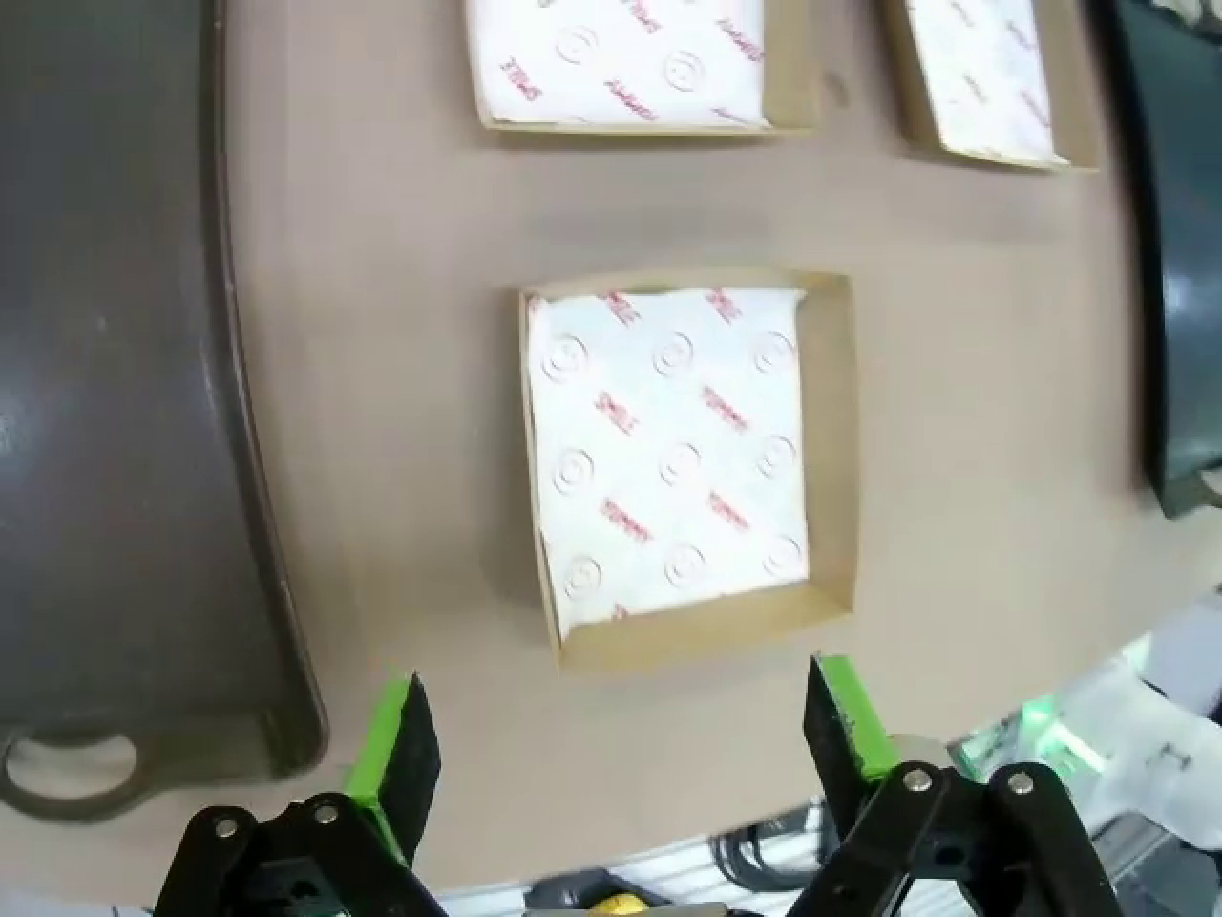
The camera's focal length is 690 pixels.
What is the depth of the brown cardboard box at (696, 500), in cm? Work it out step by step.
True size ≈ 15.5 cm
Endpoints: (682, 269), (706, 655)
Size in pixels = √((706 − 682)² + (655 − 269)²) = 387 px
Depth = focal length × true size ÷ size in pixels = 690 × 15.5 ÷ 387 = 27.6 cm
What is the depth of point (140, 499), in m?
0.225
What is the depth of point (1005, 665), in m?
0.362
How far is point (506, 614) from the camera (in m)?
0.275
